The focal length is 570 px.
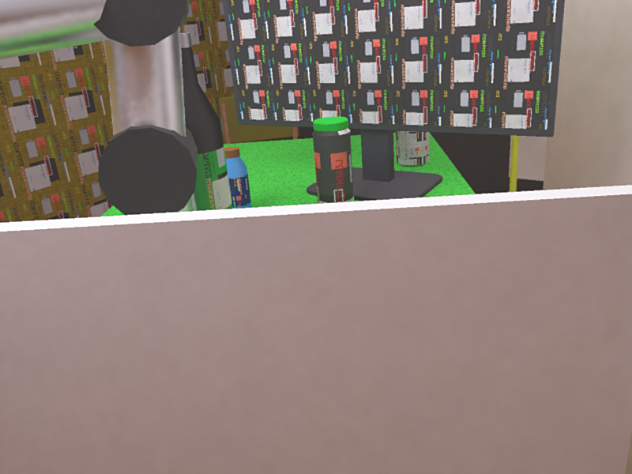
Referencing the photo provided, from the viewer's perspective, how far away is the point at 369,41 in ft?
3.167

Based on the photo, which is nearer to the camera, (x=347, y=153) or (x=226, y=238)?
(x=226, y=238)

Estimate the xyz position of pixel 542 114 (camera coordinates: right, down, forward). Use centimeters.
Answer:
(34.6, -18.8, 86.3)

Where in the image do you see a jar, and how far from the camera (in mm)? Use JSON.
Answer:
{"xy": [332, 160], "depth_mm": 900}

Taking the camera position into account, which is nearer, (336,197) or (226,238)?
(226,238)

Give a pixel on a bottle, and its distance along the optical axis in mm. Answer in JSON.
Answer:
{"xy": [238, 178], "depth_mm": 950}

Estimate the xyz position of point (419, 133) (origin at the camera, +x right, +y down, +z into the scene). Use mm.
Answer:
(210, -210, 1143)

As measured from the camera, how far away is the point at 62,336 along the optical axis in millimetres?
471

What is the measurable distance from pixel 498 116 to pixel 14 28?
0.681 metres

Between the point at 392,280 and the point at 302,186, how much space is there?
68.0 centimetres

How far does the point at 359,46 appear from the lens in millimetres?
978

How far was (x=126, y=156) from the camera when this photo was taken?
2.031 ft

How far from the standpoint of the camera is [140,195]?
63.7 centimetres

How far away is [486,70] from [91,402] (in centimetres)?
72.7

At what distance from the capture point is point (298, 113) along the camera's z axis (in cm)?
109.1

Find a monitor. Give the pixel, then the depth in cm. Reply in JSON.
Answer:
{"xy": [396, 73], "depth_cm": 96.0}

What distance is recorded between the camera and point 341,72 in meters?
1.013

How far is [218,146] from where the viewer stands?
771 mm

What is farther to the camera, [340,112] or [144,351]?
[340,112]

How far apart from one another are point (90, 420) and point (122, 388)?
0.160 ft
